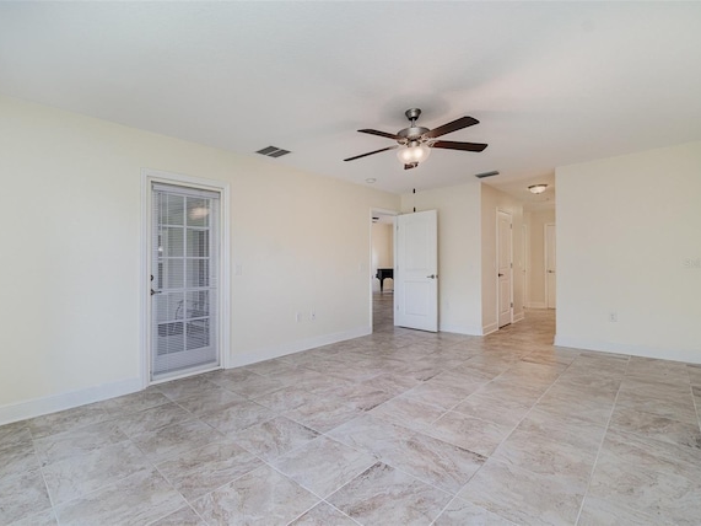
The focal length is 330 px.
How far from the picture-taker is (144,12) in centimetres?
172

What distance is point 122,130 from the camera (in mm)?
3060

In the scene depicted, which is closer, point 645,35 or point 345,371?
point 645,35

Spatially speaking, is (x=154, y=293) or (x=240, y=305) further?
(x=240, y=305)

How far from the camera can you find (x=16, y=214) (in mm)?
2521

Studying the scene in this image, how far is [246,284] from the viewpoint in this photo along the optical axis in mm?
4007

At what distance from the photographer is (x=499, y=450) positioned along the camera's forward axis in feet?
7.07

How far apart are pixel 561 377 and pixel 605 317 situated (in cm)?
167

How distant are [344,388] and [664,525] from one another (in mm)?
2215

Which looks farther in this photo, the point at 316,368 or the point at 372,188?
the point at 372,188

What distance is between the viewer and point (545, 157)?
4.33 metres

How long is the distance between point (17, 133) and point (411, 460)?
3835mm

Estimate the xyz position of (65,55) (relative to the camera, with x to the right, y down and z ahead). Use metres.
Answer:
(-1.84, -1.33, 2.04)

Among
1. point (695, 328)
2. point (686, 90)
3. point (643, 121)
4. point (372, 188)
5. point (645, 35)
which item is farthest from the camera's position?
point (372, 188)

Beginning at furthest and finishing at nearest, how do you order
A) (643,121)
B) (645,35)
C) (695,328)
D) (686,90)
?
(695,328) > (643,121) > (686,90) > (645,35)

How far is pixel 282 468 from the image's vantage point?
194 cm

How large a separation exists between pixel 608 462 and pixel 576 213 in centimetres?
367

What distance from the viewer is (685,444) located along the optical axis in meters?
2.28

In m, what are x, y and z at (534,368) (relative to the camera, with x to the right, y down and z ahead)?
(2.08, 1.20, 3.86)

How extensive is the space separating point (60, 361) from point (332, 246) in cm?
344

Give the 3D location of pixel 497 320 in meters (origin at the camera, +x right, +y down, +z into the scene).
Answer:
(2.64, 1.03, 6.08)

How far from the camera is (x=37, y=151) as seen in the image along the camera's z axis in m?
2.62

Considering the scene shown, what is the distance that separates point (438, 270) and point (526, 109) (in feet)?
11.0
